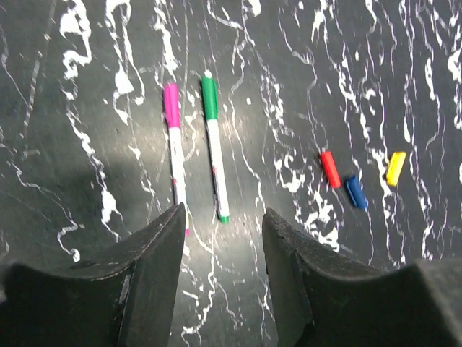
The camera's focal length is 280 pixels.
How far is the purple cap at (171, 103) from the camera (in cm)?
25.4
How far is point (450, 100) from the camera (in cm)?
39.1
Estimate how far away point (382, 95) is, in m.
0.349
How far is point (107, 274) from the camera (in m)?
0.060
